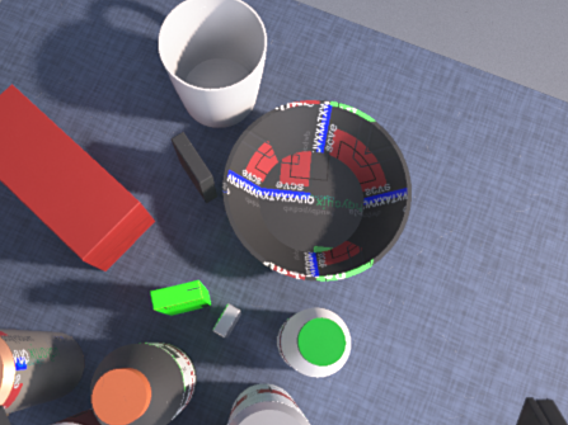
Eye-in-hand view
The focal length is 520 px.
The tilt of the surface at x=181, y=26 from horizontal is 86 deg.
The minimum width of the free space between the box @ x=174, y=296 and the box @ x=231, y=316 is 15 millimetres.
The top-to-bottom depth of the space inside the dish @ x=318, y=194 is 40 millimetres.
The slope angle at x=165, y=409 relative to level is 60 deg.
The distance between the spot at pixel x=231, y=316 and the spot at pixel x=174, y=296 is 48 millimetres.
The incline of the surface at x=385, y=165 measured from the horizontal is 58 deg.
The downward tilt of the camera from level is 76 deg.
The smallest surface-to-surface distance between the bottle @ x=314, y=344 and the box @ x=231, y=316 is 34 millimetres.
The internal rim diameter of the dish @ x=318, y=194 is 141 millimetres.
